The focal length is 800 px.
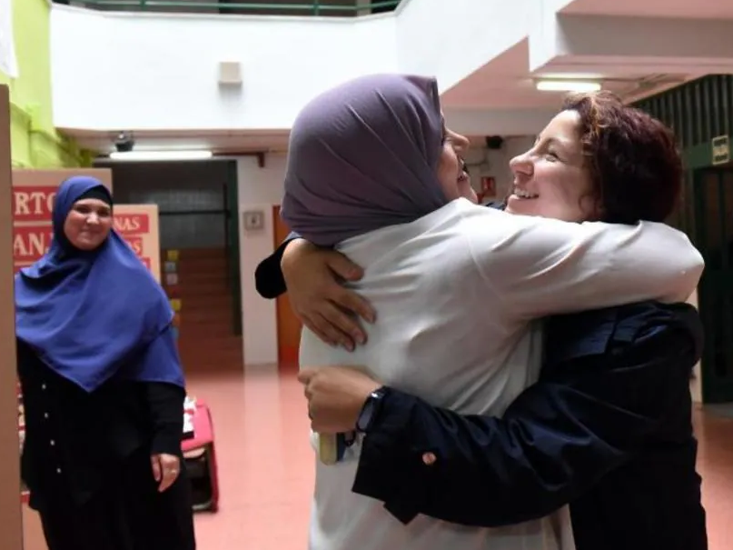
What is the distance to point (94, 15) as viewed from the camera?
23.7 feet

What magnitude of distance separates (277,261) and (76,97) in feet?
21.6

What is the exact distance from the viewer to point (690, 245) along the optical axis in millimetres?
1053

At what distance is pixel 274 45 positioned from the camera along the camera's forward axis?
7496mm

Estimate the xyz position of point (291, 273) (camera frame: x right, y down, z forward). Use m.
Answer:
(-0.11, 0.00, 1.15)

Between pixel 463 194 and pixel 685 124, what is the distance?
5534 millimetres

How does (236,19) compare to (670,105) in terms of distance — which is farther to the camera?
(236,19)

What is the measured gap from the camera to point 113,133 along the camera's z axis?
301 inches

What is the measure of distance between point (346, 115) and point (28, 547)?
238cm

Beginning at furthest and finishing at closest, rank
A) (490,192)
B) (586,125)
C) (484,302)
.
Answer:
1. (490,192)
2. (586,125)
3. (484,302)

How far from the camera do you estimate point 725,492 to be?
4.16 meters

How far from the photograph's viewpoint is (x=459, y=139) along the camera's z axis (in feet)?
3.72

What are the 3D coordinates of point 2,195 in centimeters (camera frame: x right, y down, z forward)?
(-56, -12, 123)

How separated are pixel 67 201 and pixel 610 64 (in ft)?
10.7

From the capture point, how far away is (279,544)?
143 inches

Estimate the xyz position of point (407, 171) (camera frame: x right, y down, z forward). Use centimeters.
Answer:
(5, -13, 96)

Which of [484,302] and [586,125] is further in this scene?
[586,125]

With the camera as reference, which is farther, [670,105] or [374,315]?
[670,105]

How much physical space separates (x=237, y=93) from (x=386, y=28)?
157 cm

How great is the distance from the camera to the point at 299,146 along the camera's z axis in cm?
98

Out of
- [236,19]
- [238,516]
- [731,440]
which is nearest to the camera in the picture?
[238,516]

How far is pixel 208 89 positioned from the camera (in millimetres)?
7383

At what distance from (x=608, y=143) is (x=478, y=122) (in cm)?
630
